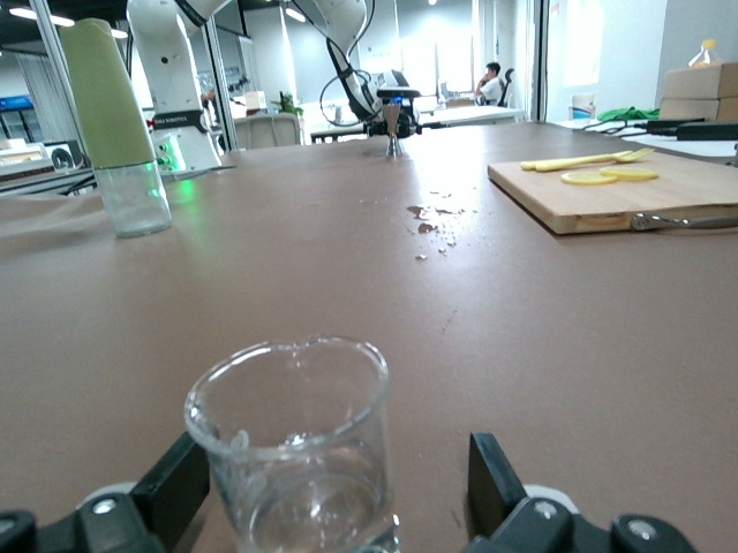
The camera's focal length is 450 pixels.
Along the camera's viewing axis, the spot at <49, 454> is 7.1 inches out.
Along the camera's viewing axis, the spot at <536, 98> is 62.5 inches out.
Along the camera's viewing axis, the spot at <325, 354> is 8.3 inches out.
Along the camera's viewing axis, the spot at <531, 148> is 36.7 inches out.
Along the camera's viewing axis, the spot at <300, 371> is 7.6 inches out.
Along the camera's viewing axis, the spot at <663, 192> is 16.2 inches out.
